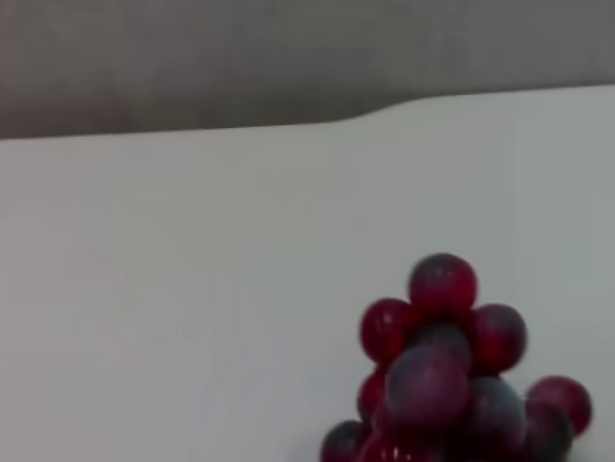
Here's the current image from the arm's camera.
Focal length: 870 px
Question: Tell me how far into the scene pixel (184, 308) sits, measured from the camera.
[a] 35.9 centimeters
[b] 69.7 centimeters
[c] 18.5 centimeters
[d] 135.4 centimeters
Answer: [a] 35.9 centimeters

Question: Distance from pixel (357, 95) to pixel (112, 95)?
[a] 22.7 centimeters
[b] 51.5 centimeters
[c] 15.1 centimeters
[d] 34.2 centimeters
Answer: [c] 15.1 centimeters

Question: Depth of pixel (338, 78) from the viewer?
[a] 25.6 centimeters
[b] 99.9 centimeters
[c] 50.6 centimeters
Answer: [c] 50.6 centimeters

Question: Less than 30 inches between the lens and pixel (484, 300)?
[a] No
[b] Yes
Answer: [b] Yes

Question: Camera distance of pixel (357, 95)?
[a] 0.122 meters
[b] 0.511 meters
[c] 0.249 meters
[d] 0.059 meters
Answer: [b] 0.511 meters

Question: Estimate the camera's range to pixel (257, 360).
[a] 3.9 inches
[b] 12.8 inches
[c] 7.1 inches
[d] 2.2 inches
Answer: [b] 12.8 inches

